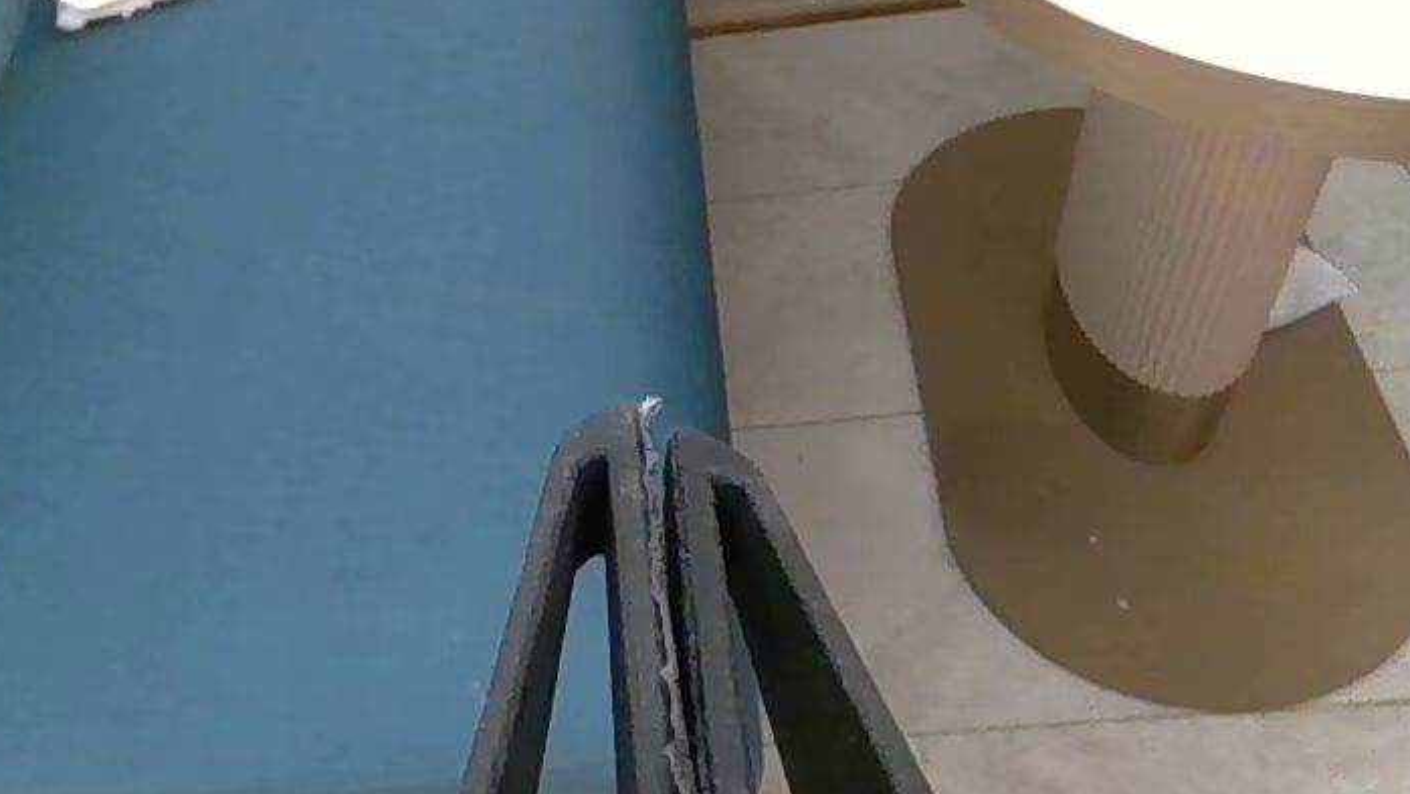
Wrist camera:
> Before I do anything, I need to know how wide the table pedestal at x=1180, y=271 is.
15.8 in
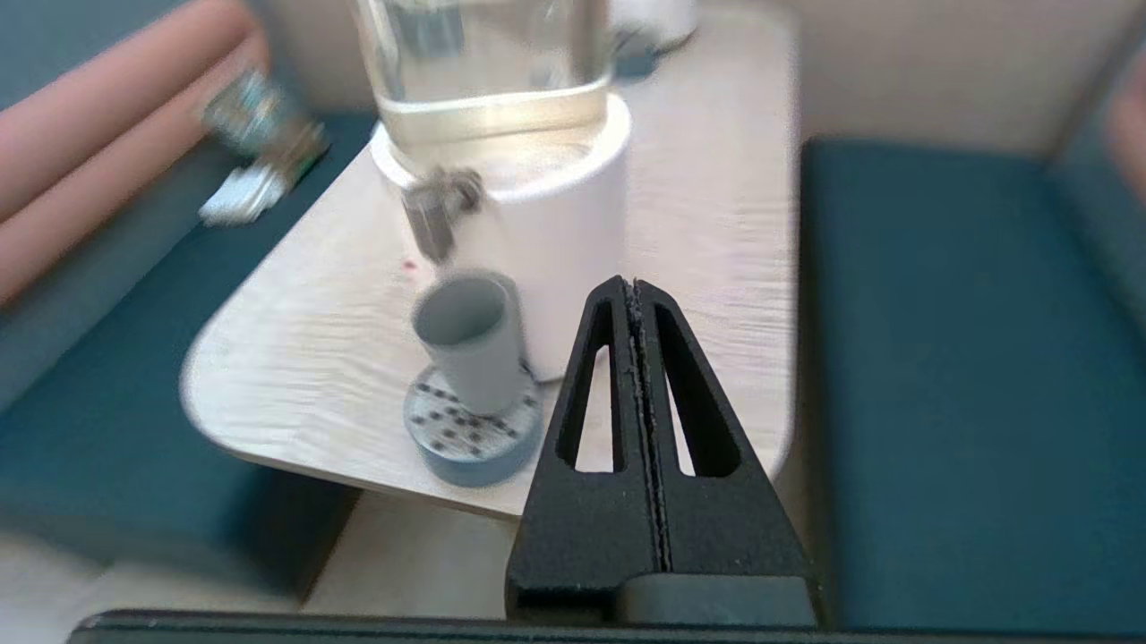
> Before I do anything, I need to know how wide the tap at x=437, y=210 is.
1.6 in
